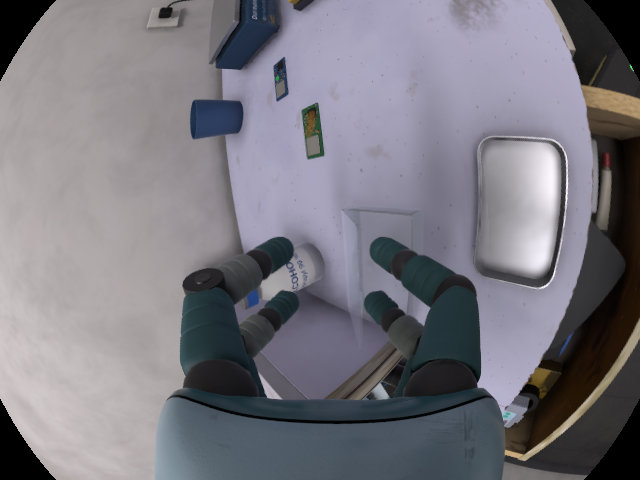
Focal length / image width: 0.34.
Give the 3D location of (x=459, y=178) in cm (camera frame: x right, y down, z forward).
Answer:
(9.5, -4.2, 12.1)

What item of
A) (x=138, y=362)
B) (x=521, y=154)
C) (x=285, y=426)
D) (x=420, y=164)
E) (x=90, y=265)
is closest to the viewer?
(x=285, y=426)

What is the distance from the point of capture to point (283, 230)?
0.311 meters

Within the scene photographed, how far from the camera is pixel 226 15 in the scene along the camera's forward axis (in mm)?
160

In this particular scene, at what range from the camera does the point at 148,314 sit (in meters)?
0.351

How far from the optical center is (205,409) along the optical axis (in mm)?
26

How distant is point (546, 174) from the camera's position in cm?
7.2

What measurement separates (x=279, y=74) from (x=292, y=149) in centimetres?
11.1

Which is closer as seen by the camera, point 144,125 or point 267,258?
point 267,258

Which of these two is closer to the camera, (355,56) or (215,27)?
(355,56)

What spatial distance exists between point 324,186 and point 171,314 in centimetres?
44.4

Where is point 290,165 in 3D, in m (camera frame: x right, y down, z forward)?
(-0.037, -0.093, 0.257)

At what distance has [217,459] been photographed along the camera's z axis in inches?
0.68

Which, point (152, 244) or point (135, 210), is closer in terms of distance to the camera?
point (135, 210)

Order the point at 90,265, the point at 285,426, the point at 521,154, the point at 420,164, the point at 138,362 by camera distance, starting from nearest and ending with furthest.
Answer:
the point at 285,426, the point at 521,154, the point at 420,164, the point at 90,265, the point at 138,362

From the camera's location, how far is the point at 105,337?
0.891 feet

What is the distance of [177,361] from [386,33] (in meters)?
0.692

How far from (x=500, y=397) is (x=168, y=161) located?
2.046 feet

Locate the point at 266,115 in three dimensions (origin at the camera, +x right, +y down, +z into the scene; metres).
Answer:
(-0.077, -0.179, 0.267)

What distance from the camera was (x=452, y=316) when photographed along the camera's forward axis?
5.1 centimetres

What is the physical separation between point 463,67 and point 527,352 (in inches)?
8.45

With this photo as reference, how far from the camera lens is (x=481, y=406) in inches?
0.87

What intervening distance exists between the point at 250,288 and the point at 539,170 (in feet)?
0.566
